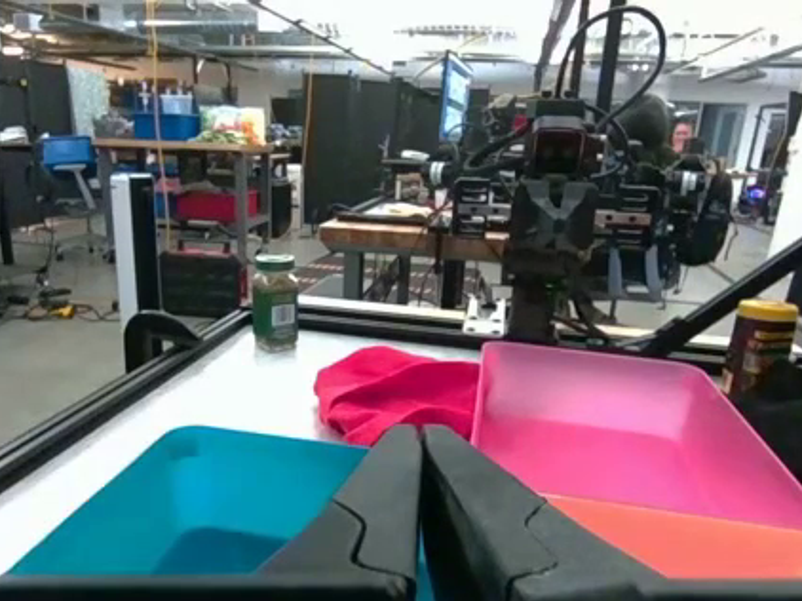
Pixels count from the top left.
**Need to align with the blue tray at (221, 493): what's my horizontal and vertical correction? Report lengths in inches. Answer in a sentence.**
The alignment correction needed for the blue tray at (221, 493) in the gripper's frame is 4.2 in left and 6.9 in down.

